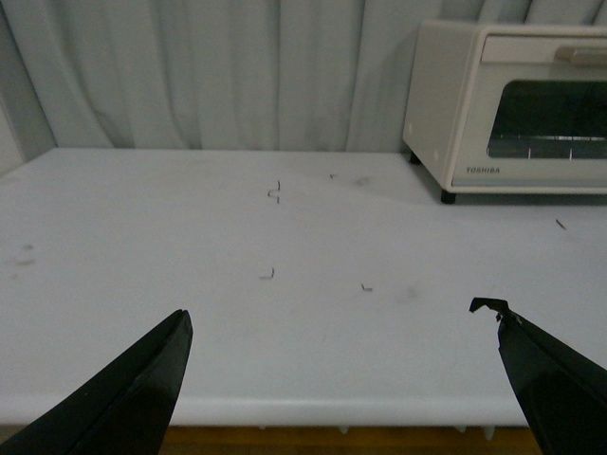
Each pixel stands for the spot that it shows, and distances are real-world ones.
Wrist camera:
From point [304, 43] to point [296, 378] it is 491 mm.
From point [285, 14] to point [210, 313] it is 446 mm.
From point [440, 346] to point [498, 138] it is 294 mm.
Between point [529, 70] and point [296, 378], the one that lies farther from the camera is point [529, 70].
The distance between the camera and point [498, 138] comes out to 468 mm.
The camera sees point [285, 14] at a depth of 548 mm.
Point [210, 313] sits 340 mm from the camera.
